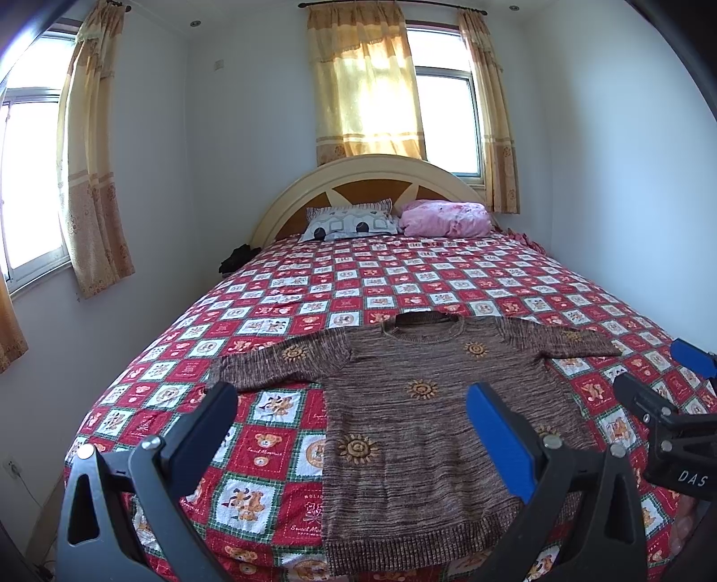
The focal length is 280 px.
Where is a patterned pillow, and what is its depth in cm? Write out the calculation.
Position in the image: (342, 223)
Edges: (308, 227), (394, 218)
Size in pixels = √((394 − 308)² + (227 − 218)²) = 86 px
Actual size ≈ 55.7 cm
Distance = focal length × actual size ÷ size in pixels = 280 × 55.7 ÷ 86 = 181.3 cm
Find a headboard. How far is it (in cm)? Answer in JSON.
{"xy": [374, 176], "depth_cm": 178.7}
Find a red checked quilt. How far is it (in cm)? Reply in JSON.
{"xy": [255, 506], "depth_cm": 26.0}
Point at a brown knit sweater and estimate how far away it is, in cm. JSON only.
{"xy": [414, 492], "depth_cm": 26.4}
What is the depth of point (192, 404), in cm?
43.3
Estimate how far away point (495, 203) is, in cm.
174.7
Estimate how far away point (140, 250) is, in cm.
131.4
